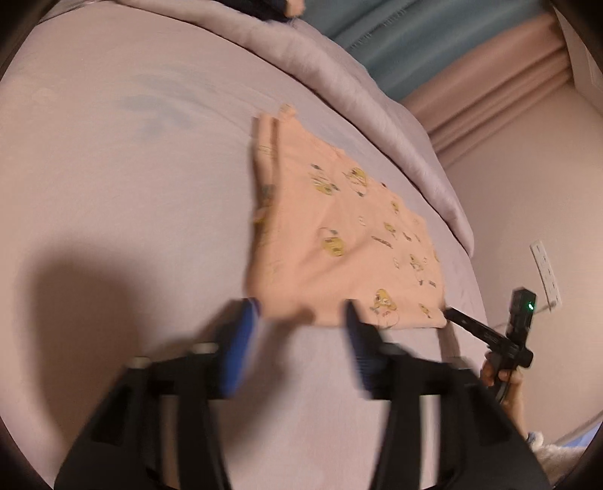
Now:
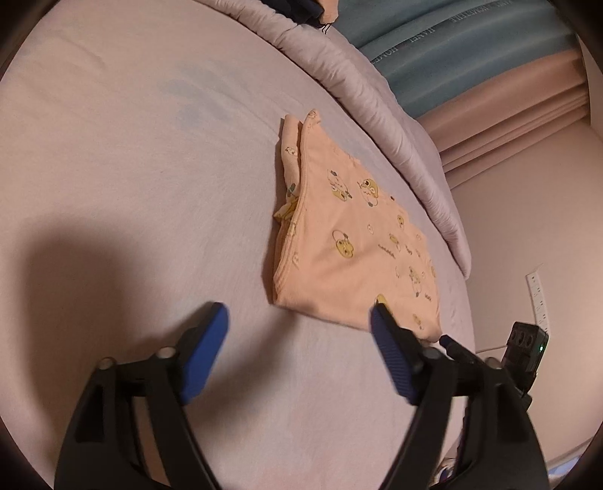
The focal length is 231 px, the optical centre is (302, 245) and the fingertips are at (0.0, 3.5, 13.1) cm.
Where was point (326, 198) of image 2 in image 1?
[308, 196]
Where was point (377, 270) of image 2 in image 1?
[373, 264]
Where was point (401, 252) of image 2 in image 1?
[398, 241]
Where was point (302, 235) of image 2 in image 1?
[282, 240]
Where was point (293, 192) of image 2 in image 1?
[270, 194]
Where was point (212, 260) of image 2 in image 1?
[187, 280]
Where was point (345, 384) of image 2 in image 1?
[353, 391]
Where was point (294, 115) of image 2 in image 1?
[268, 112]
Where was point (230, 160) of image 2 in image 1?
[198, 169]
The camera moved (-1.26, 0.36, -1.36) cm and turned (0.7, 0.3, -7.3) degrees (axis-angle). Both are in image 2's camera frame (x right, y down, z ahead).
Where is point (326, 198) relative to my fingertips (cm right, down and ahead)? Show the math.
In image 1: (308, 196)
Lens distortion: small
Without the rotation = (308, 196) rotated by (-0.7, -0.3, 7.3) degrees = (313, 200)
Disparity in x = 313 − 326 = -13 px
Pixels from centre = 313 − 302 = 11 px
Depth = (focal length × move right − pixels from centre × move ahead) ÷ disparity = (231 × (-1.26) − 11 × (-1.36)) ÷ (-13) = (-291.06 − (-14.96)) ÷ (-13) = -276.1 ÷ (-13) = 21.2 cm
Right of the camera = (x − centre x) × depth ÷ focal length = (326 − 302) × 21.2 ÷ 231 = 2.2 cm
Down from the camera = (y − centre y) × depth ÷ focal length = (198 − 245) × 21.2 ÷ 231 = -4.3 cm
From the fingertips = (right, down, depth) − fingertips = (2.2, -4.3, 21.2) − (0.0, 3.5, 13.1) = (2.2, -7.8, 8.1) cm
Between the fingers? no
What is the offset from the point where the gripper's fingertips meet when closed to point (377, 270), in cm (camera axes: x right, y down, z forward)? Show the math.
In image 1: (373, 264)
Lens distortion: small
Without the rotation = (373, 264) rotated by (-0.7, -0.3, 7.3) degrees = (369, 276)
Disparity in x = 369 − 377 = -8 px, too small to triangulate
Depth by eye ≈ 23.9 cm
Right of the camera ≈ 8.1 cm
Down from the camera ≈ 2.7 cm
From the fingertips = (right, down, depth) − fingertips = (8.1, 2.7, 23.9) − (0.0, 3.5, 13.1) = (8.1, -0.8, 10.8) cm
Between the fingers? no
